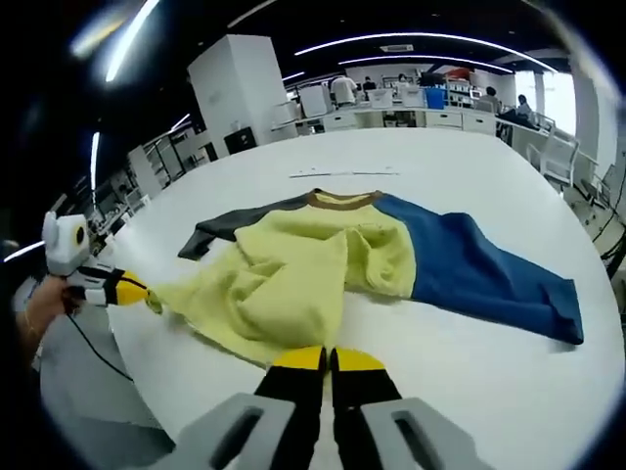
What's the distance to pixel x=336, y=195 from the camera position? Relative to the camera, pixel x=336, y=195 sits at a depth of 0.38 metres.
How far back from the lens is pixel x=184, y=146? From the viewpoint of this photo, pixel x=184, y=146 is 4.43 metres away.
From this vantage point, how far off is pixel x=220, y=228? The range from the camera to pixel x=220, y=228 is 0.37 metres.
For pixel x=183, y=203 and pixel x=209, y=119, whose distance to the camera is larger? For pixel x=183, y=203 versus pixel x=209, y=119, the deeper object is pixel x=209, y=119.
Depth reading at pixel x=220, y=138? Measured from the camera, pixel x=220, y=138 is 2.54 metres away.
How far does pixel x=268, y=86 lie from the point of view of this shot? Pixel x=268, y=86 lies at roughly 2.26 metres from the camera.
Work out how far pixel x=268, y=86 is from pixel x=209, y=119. A string stretched from pixel x=268, y=86 to pixel x=209, y=119 would measure 1.03 metres.
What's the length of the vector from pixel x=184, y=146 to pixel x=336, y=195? The distance separating pixel x=184, y=146 and pixel x=336, y=195 is roughly 6.47 metres.
